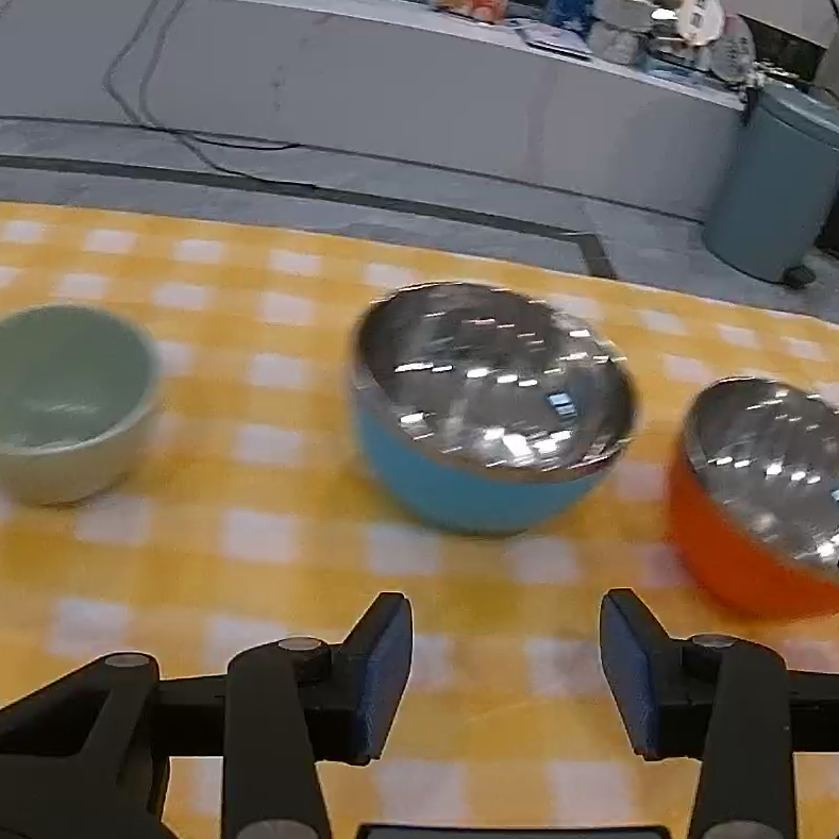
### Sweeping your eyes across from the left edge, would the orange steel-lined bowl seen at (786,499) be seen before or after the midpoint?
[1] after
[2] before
[1] after

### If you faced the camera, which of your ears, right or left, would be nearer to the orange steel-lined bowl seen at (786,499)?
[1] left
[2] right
[1] left

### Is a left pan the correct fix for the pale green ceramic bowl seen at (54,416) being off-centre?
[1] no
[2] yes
[2] yes

